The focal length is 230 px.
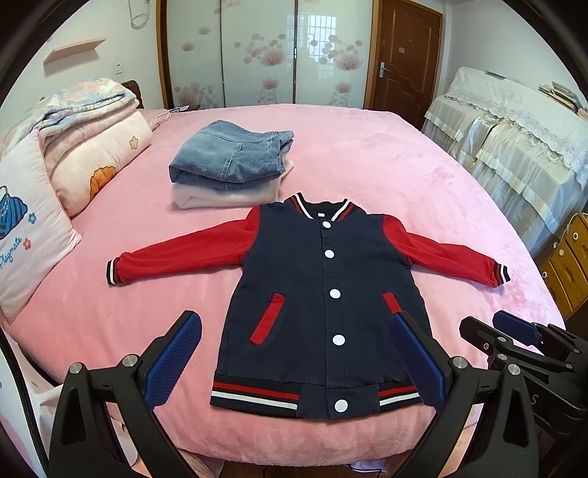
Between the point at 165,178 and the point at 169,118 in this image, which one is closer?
the point at 165,178

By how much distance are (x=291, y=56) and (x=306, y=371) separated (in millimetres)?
2295

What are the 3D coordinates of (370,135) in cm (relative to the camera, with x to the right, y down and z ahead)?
(36.3, -52.8, 90.6)

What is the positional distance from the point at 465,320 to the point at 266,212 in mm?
387

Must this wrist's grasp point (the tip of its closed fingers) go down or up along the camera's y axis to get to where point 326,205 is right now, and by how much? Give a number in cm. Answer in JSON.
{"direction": "up", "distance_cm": 13.2}

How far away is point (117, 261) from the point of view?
1.133ft

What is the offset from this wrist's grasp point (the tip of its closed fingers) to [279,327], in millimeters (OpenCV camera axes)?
(-18, 71, 167)

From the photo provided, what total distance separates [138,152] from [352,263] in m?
1.020

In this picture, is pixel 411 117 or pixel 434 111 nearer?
pixel 434 111

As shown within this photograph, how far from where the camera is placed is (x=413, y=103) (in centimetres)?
219.1

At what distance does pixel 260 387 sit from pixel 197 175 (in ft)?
1.439

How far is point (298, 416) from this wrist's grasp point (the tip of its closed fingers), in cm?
18.0

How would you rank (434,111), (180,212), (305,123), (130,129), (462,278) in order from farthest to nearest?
1. (434,111)
2. (305,123)
3. (130,129)
4. (180,212)
5. (462,278)

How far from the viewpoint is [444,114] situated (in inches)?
51.64

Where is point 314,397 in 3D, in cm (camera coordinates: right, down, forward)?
(2.6, 17.6, 22.7)

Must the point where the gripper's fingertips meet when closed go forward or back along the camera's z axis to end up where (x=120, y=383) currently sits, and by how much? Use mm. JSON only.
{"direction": "back", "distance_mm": 81}

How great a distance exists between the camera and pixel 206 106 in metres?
1.888

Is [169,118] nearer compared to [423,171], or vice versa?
[423,171]

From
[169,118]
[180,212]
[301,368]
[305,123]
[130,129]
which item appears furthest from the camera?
[169,118]

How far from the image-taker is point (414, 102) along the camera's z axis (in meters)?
2.176

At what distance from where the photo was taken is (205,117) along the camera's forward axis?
3.882 feet

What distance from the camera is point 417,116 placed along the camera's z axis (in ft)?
7.599

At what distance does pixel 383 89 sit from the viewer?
2.125 m

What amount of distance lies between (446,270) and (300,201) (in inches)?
13.16

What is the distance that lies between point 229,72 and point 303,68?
0.708 m

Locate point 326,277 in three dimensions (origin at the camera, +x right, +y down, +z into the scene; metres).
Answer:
(0.054, 0.044, 0.361)

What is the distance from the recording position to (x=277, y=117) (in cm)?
109.6
